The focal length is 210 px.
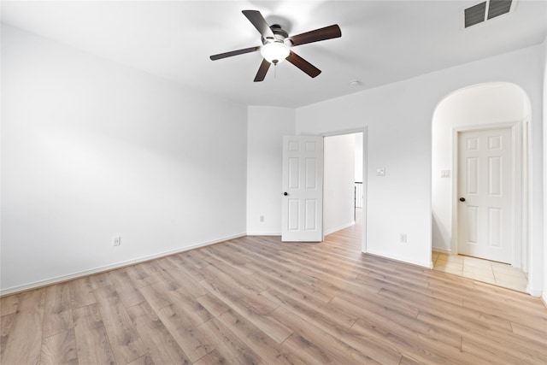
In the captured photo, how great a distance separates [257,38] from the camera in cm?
221

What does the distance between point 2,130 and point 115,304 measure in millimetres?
2066

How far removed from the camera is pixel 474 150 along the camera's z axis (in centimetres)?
327

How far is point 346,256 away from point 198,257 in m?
2.30

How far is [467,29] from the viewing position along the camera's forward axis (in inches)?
79.4

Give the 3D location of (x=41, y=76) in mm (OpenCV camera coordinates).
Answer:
(-2532, -1156, 2279)

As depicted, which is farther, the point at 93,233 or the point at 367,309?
the point at 93,233

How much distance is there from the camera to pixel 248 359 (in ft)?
4.68

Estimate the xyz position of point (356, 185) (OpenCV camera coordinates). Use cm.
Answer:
(318, 13, 798)

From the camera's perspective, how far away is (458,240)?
340 centimetres

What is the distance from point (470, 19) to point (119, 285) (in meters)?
4.44

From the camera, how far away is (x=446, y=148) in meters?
3.44

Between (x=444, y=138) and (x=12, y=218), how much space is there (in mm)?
5753

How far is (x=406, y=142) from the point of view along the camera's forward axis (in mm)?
3068

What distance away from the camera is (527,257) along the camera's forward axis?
262 centimetres

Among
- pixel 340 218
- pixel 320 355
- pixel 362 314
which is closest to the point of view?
pixel 320 355

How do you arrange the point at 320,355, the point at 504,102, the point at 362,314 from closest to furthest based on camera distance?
the point at 320,355 < the point at 362,314 < the point at 504,102

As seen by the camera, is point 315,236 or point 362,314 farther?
point 315,236

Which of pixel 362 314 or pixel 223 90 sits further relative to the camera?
pixel 223 90

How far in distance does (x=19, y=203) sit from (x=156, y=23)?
232cm

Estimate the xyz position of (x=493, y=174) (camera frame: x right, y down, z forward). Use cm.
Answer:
(330, -12, 313)

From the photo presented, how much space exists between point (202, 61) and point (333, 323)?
10.5 ft

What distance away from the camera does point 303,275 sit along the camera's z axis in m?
2.63
